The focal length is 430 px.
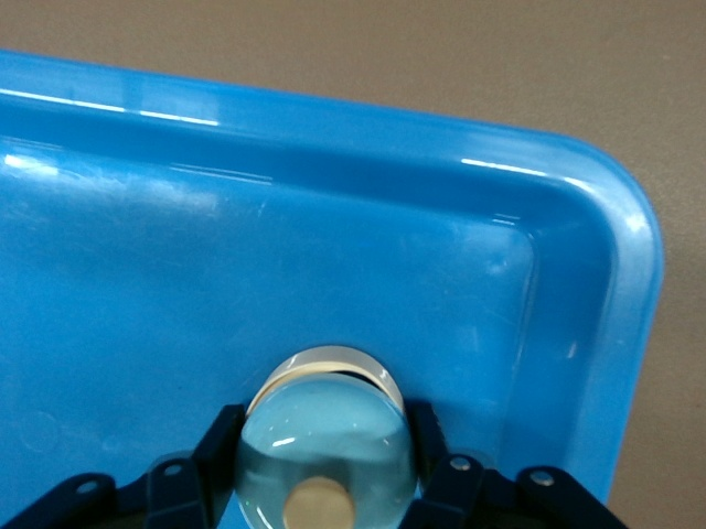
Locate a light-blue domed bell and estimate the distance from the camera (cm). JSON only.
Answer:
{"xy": [324, 445], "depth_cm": 12.1}

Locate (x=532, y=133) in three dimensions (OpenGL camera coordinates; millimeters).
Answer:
(46, 35, -111)

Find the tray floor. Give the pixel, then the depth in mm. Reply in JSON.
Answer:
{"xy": [164, 274], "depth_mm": 154}

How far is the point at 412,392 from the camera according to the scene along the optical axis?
152mm

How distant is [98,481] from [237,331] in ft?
0.20

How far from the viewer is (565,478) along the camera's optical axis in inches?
4.06

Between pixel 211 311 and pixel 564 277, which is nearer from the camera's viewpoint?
pixel 564 277

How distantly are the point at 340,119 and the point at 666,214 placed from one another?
0.12 m

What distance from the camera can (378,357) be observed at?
0.498ft

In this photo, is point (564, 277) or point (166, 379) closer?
point (564, 277)

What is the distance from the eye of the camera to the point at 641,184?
0.14 meters

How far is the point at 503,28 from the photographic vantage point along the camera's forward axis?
0.461 ft

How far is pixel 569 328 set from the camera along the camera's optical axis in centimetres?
12.8

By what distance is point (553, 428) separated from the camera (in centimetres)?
12.9

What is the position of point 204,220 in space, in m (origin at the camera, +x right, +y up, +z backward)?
(-0.053, 0.016, -0.151)

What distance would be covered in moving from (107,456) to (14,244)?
0.287 ft

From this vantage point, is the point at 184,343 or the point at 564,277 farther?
the point at 184,343

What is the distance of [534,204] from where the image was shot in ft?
0.41

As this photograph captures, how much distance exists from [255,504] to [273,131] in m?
0.11
